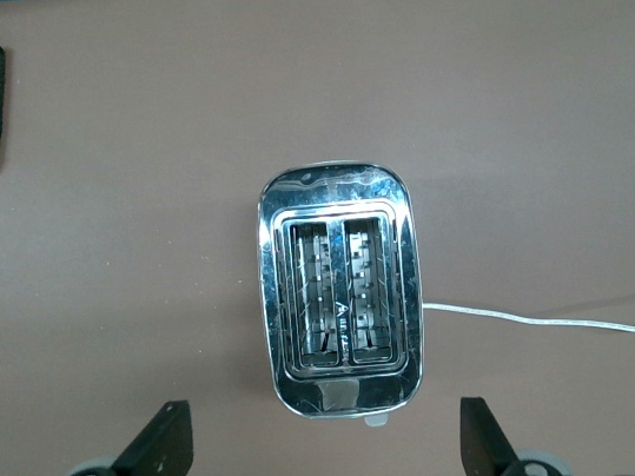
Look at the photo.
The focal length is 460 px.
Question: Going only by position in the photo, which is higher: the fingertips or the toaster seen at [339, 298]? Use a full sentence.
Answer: The toaster seen at [339, 298] is higher in the photo.

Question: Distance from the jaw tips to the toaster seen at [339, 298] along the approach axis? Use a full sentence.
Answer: Ignoring sideways offset, the toaster seen at [339, 298] is ahead of the fingertips along the tool axis by 28.0 centimeters.

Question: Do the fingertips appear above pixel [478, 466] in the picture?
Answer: Yes.

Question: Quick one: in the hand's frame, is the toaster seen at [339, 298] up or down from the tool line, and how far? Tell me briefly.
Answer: The gripper should go 2.9 centimeters down.

